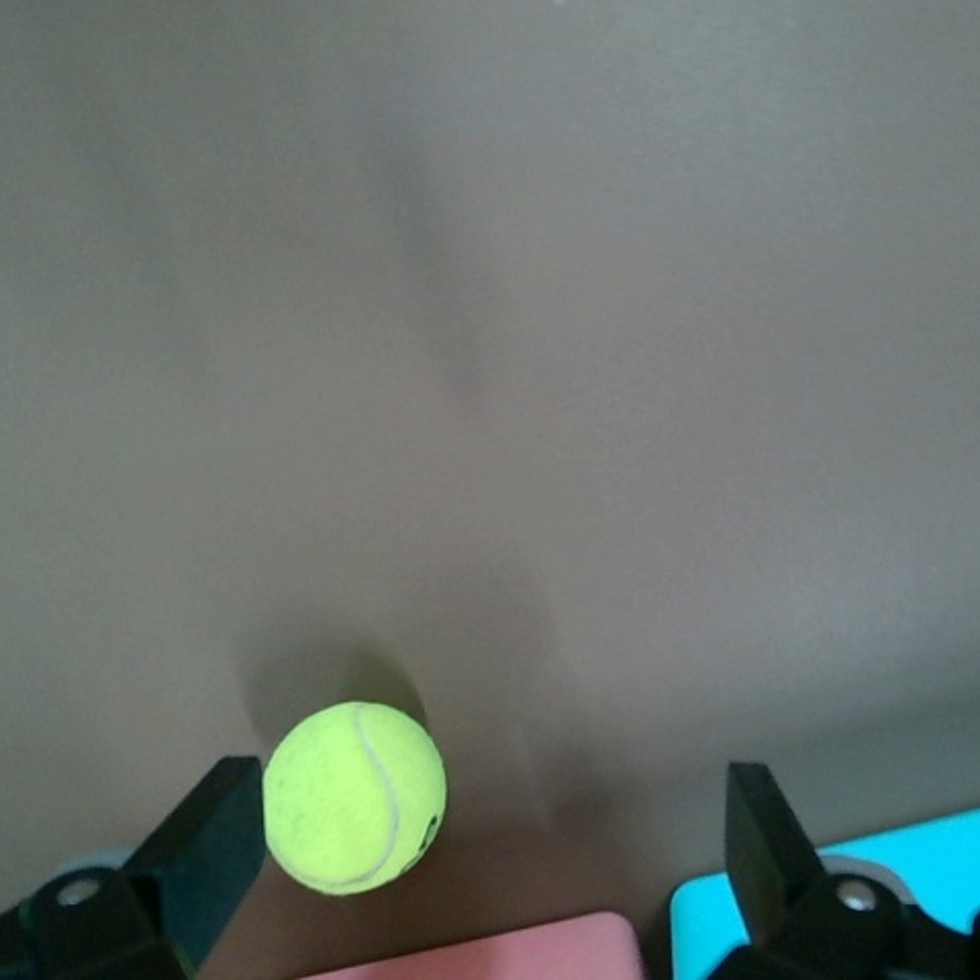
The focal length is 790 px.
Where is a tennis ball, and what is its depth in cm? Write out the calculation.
Location: (356, 774)
Edges: (355, 703), (355, 893)
Size in pixels = 893 - 703 = 190 px
Real size: about 6.0 cm
Distance = focal length * real size / size in pixels = 790 * 6.0 / 190 = 24.9 cm
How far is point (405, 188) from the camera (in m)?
0.269
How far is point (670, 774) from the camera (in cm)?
31.5
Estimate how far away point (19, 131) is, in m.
0.267
